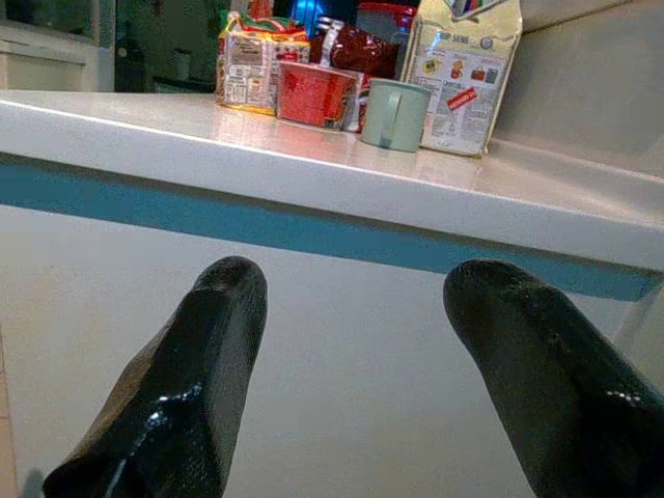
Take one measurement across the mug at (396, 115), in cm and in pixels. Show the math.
True size ≈ 7.5 cm
Opposite edges: (367, 109), (424, 122)
Size in pixels = √((424 − 367)² + (122 − 109)²) = 58 px
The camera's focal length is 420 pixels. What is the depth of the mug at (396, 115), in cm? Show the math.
Depth = focal length × true size ÷ size in pixels = 420 × 7.5 ÷ 58 = 54.3 cm
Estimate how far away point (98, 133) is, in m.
0.29
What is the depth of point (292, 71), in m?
0.62
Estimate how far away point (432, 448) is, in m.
0.42
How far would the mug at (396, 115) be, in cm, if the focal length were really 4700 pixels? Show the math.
Depth = focal length × true size ÷ size in pixels = 4700 × 7.5 ÷ 58 = 607.8 cm
